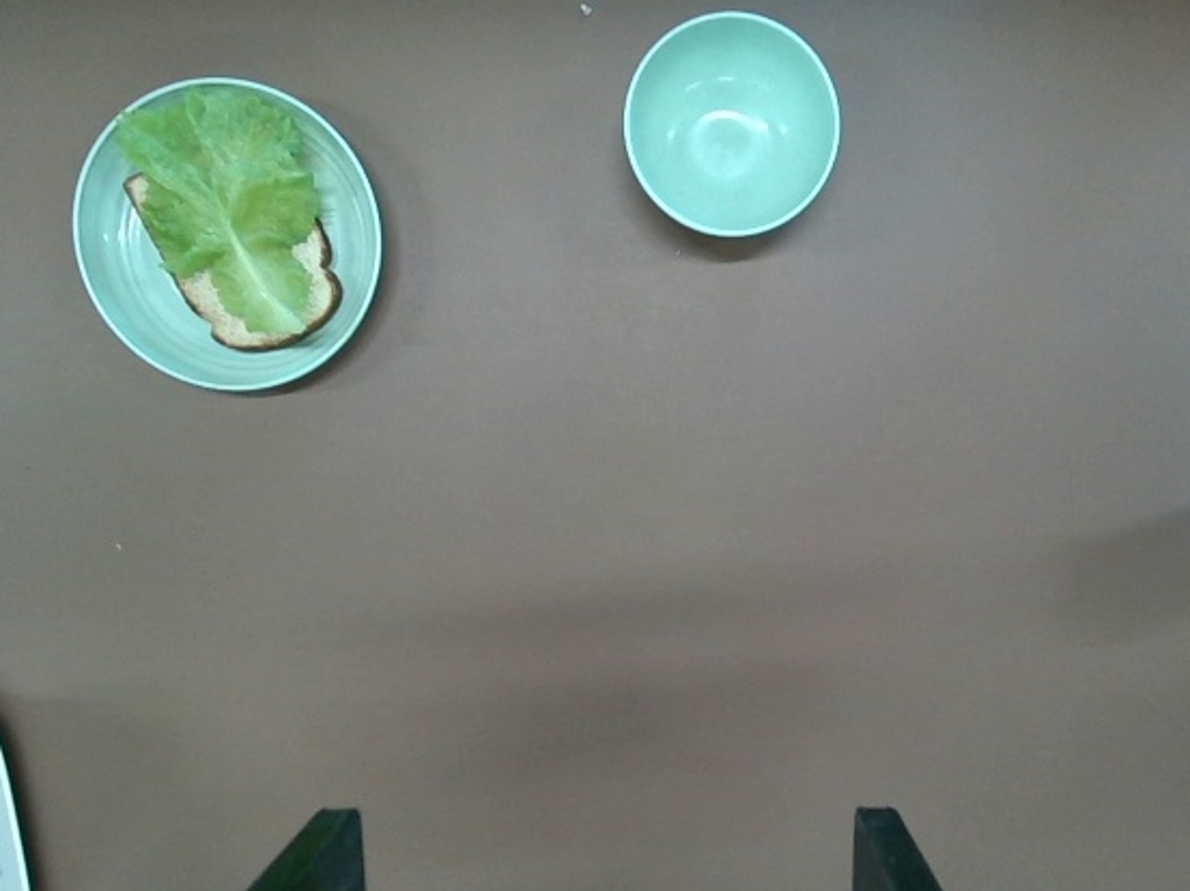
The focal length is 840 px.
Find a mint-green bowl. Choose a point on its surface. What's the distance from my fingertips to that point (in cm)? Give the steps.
Where the fingertips would meet: at (610, 826), depth ≈ 16.4 cm
Mint-green bowl: at (730, 112), depth ≈ 55.4 cm
Forward = object depth − fingertip depth = 55.4 − 16.4 = 39.0 cm
Right of the fingertips ≈ 5.5 cm
Down from the fingertips ≈ -32.8 cm
Straight-line distance = √(forward² + right² + down²) = √(39.0² + 5.5² + (-32.8)²) = 51.3 cm
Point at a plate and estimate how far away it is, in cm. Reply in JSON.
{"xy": [132, 291], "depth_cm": 55.9}
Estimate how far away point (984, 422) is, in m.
0.597
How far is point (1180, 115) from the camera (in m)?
0.574
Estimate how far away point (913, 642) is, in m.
0.616
